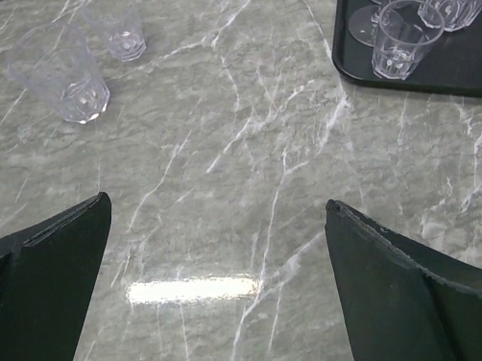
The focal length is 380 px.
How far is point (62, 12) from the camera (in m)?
0.541
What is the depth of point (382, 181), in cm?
38.5
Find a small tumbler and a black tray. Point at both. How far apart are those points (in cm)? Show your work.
Small tumbler: pixel (397, 44), depth ≈ 38.3 cm
Black tray: pixel (469, 62), depth ≈ 43.6 cm
Offset in the image plane ≈ 10.9 cm
Depth offset = 43.6 - 38.3 = 5.3 cm
Straight-line distance = √(offset in the image plane² + depth offset²) = √(10.9² + 5.3²) = 12.1 cm
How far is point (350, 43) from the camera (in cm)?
46.3
